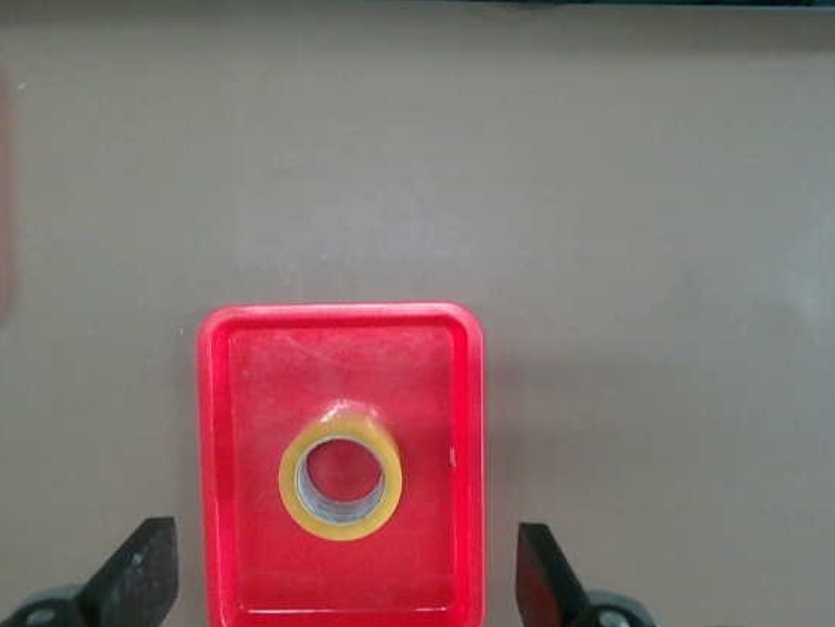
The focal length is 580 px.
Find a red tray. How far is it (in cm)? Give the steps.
Location: (398, 588)
Edges: (203, 479), (481, 474)
Apparent size = √((481 − 203)² + (479 − 474)²) = 278 px
Actual size ≈ 26.4 cm
Distance from the camera = focal length × actual size ÷ apparent size = 580 × 26.4 ÷ 278 = 55.1 cm
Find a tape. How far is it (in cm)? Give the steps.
Location: (329, 518)
Edges: (285, 506), (398, 450)
Apparent size = √((398 − 285)² + (506 − 450)²) = 126 px
Actual size ≈ 11.4 cm
Distance from the camera = focal length × actual size ÷ apparent size = 580 × 11.4 ÷ 126 = 52.5 cm
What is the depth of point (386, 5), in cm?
54.9
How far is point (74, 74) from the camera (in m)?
0.553
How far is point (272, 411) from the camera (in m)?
0.569
